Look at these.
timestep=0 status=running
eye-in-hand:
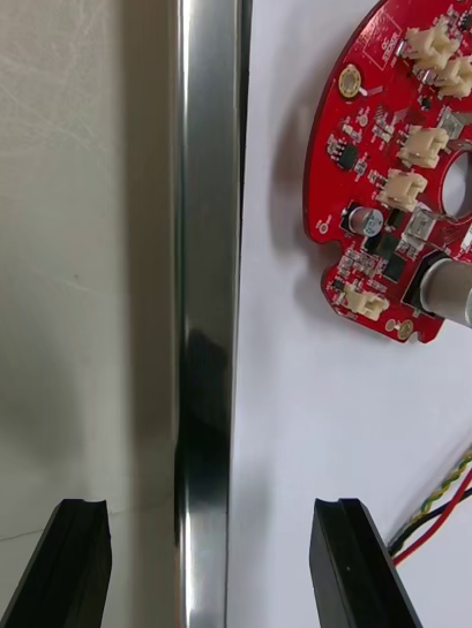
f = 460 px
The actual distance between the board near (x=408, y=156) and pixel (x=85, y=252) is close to 84 mm.
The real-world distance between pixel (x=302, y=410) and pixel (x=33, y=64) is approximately 113 mm.
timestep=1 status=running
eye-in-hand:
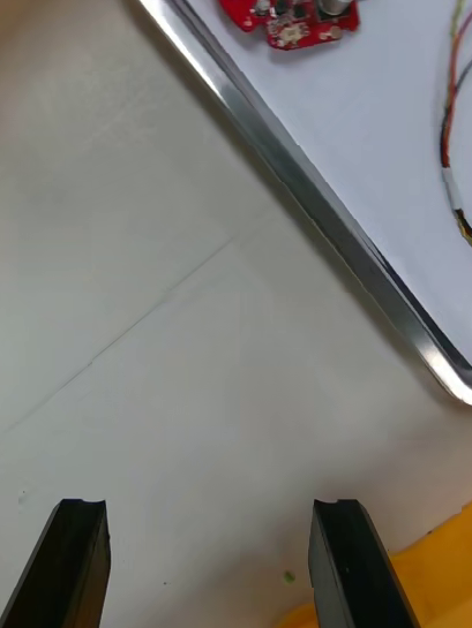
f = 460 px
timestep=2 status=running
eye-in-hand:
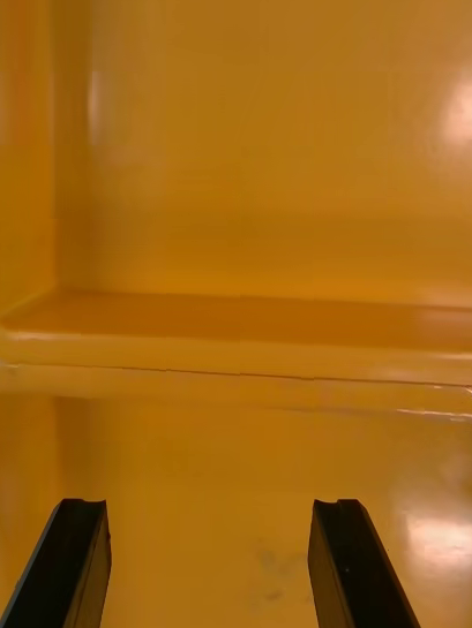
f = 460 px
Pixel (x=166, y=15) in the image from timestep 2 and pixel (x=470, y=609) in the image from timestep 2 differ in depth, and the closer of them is pixel (x=166, y=15) in the image from timestep 2.
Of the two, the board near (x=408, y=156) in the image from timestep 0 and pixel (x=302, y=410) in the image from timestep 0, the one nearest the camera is the board near (x=408, y=156) in the image from timestep 0.
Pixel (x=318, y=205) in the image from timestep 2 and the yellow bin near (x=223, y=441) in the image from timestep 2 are 148 mm apart.
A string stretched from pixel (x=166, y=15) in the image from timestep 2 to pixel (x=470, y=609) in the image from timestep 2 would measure 395 mm.
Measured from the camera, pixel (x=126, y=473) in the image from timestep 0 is 123 mm away.
